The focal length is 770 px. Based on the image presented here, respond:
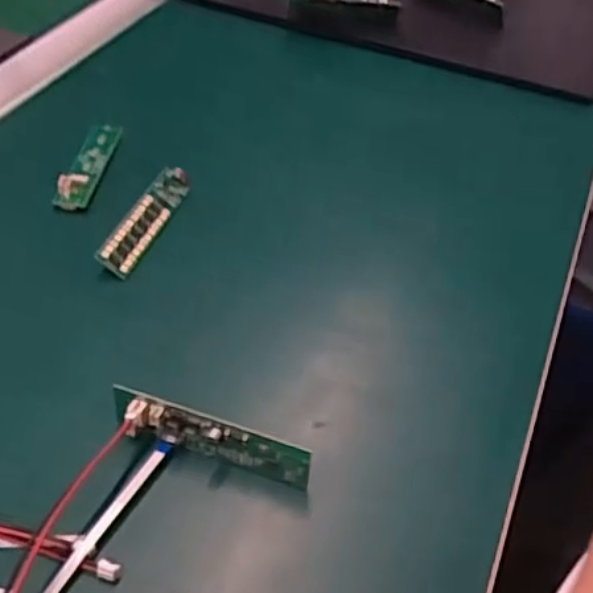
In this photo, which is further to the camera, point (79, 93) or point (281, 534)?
point (79, 93)

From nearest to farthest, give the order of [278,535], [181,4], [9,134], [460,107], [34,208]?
[278,535] → [34,208] → [9,134] → [460,107] → [181,4]

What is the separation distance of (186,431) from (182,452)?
0.033 ft

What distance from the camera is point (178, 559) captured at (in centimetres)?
27.8

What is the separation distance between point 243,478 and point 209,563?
0.122 ft

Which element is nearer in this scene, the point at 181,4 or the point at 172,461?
the point at 172,461

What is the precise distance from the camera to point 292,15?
59.2cm

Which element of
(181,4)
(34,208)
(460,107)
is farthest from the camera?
(181,4)

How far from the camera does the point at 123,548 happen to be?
0.28m

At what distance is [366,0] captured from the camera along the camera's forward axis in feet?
1.94

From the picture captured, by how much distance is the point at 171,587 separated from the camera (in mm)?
270

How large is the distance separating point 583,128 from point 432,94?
4.19 inches

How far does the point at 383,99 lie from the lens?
0.52 metres

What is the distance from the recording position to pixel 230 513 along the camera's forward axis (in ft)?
0.96

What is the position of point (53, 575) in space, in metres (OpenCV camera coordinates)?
(-0.084, 0.097, 0.269)

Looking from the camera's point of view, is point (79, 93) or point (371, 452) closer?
point (371, 452)

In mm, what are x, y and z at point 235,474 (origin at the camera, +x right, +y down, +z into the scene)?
(-24, 71, 305)

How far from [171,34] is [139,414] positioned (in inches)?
14.01

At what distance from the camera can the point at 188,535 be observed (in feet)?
0.93

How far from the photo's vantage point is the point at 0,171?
0.46m

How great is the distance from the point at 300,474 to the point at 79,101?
1.018 ft

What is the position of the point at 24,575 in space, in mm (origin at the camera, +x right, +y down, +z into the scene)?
(-94, 97, 270)
